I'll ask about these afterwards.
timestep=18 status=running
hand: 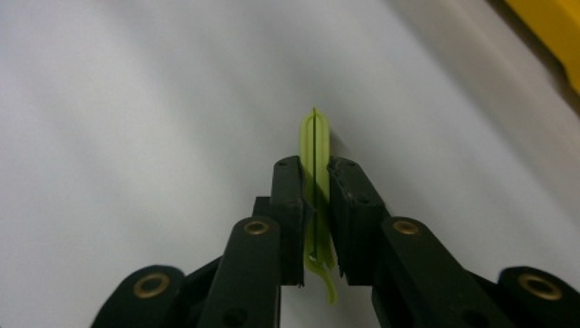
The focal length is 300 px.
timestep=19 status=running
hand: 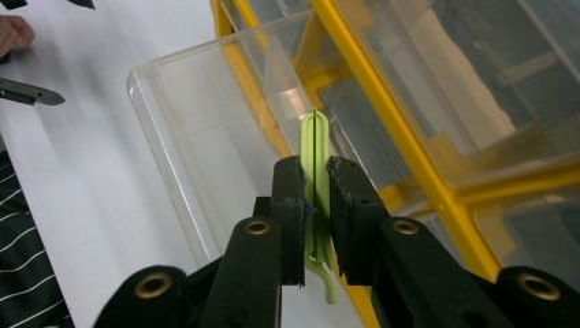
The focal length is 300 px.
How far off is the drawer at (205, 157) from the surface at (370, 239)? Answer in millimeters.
285 millimetres
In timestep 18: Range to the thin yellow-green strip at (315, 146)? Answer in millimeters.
87 millimetres
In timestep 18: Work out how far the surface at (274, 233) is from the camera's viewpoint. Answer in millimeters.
67 millimetres
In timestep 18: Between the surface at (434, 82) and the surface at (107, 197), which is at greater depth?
the surface at (434, 82)
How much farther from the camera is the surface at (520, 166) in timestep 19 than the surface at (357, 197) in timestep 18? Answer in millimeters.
24 millimetres
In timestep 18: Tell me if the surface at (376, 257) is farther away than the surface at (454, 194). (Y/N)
N
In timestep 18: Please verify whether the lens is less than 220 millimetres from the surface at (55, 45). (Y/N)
Y
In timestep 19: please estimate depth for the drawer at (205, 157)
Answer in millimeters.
335 millimetres
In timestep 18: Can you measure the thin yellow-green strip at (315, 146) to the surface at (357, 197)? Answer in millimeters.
20 millimetres
